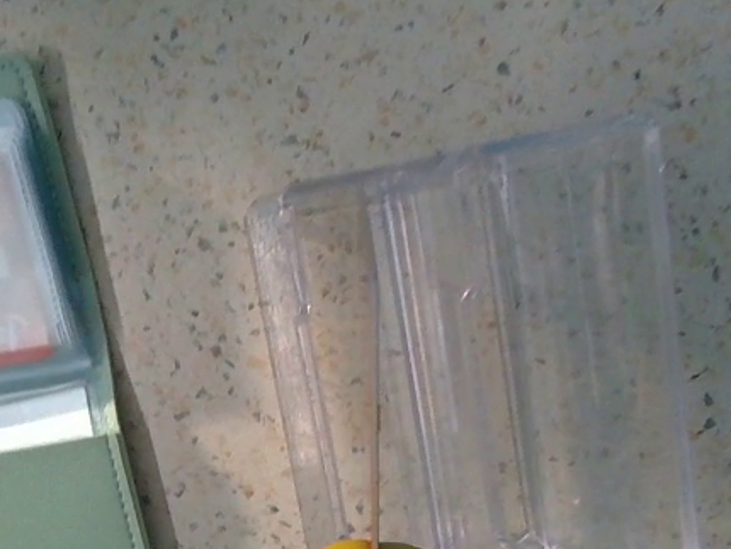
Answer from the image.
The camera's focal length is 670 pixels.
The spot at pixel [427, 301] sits 18 cm from the camera.
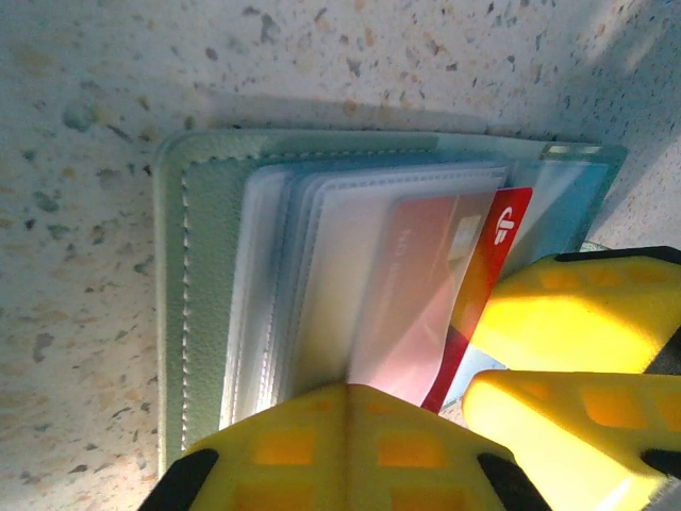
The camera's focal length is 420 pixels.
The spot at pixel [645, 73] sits 14 cm from the camera.
